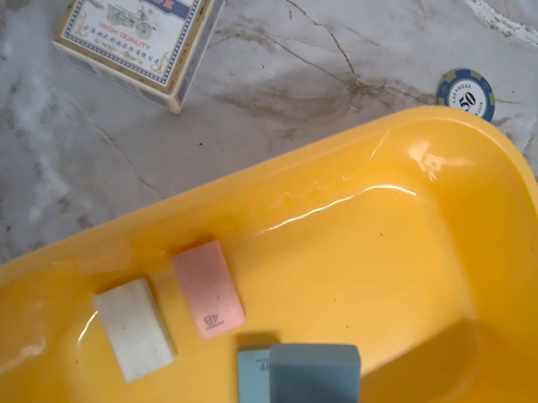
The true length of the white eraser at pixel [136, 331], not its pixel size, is 44 millimeters.
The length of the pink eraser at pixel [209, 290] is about 43 millimeters.
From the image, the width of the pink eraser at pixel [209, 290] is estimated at 24 millimeters.
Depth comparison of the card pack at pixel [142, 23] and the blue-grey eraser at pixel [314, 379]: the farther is the card pack.
